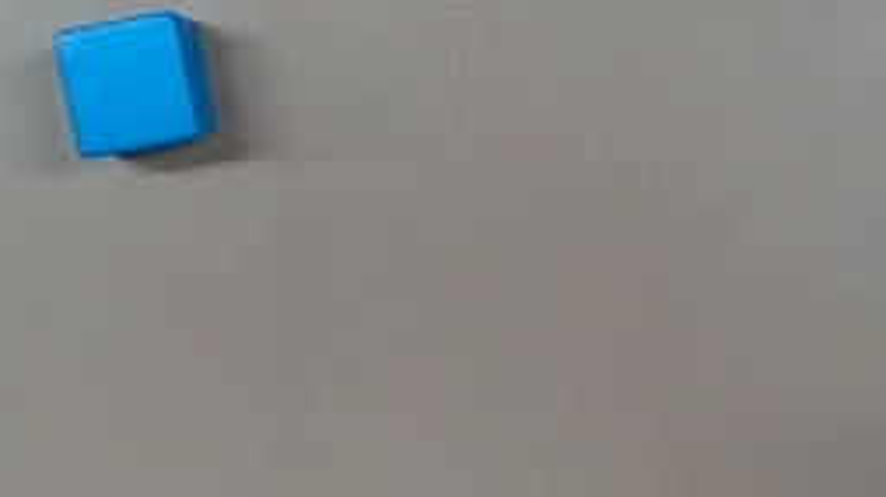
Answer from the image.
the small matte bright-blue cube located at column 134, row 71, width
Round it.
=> 0.05 m.
